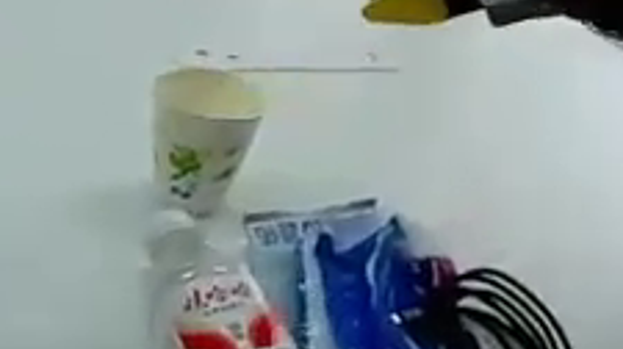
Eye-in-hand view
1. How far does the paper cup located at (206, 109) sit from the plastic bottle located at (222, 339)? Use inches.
The vector from the plastic bottle located at (222, 339) to the paper cup located at (206, 109) has a length of 6.9 inches.
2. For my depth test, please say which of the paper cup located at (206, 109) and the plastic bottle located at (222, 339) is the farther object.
Between the paper cup located at (206, 109) and the plastic bottle located at (222, 339), the more distant from the lens is the paper cup.
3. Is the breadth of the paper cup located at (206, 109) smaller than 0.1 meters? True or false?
True.
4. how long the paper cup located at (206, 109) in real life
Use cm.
From one end to the other, the paper cup located at (206, 109) is roughly 9.4 centimeters.
